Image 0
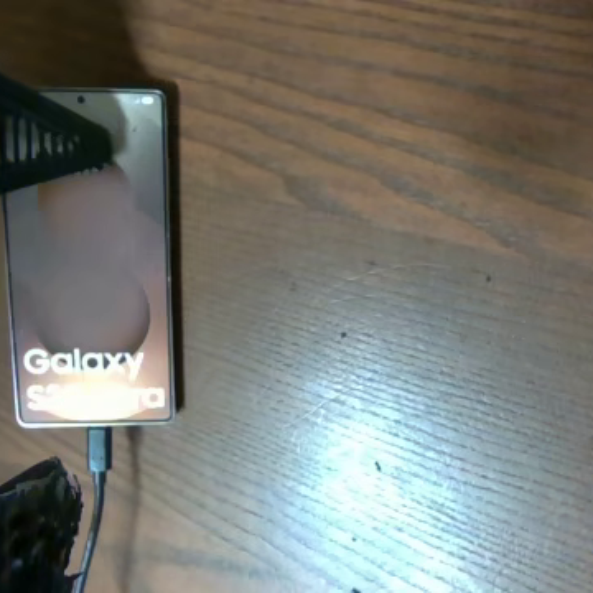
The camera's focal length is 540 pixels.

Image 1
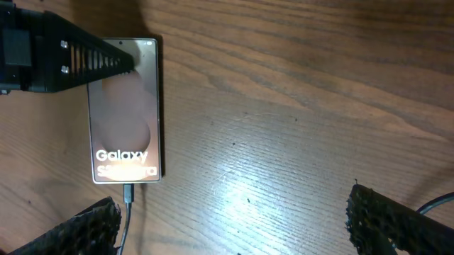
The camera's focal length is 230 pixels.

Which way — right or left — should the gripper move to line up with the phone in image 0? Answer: Left
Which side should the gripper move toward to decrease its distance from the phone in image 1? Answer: Left
